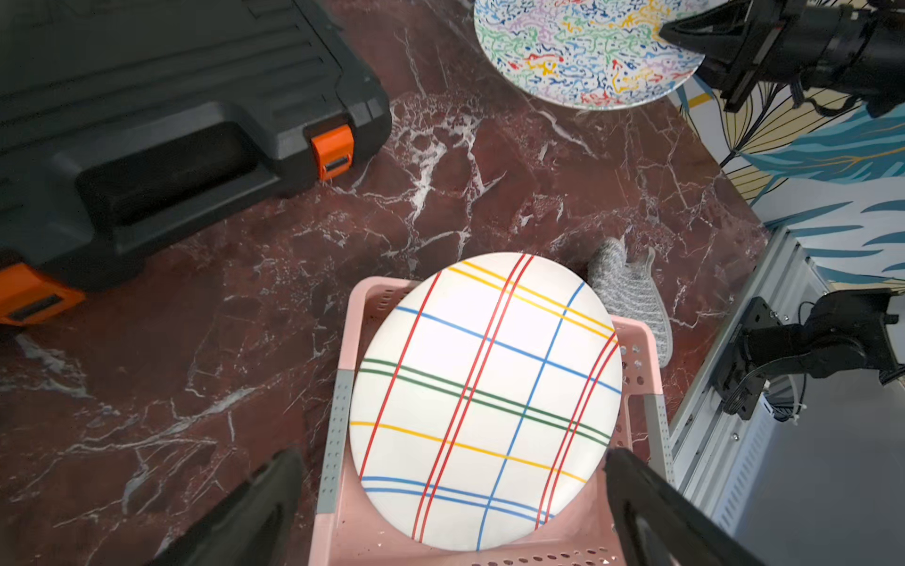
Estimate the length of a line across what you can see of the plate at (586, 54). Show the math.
Physical size: about 22.3 cm
Edges: (486, 54), (700, 54)
Size in the image = 700 - 486 = 214 px
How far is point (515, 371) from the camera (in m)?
0.285
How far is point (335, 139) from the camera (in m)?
0.282
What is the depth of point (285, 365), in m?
0.279
